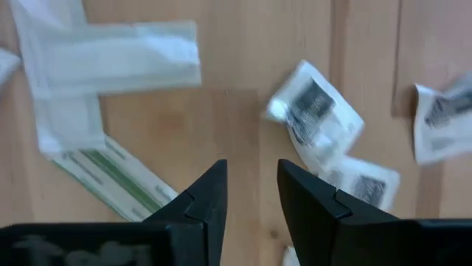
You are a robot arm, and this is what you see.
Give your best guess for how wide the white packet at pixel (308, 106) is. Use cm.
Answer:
The white packet at pixel (308, 106): about 4.1cm.
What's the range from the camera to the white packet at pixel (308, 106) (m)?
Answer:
Maybe 0.145m.
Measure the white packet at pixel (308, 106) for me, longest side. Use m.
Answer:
About 0.058m, I think.
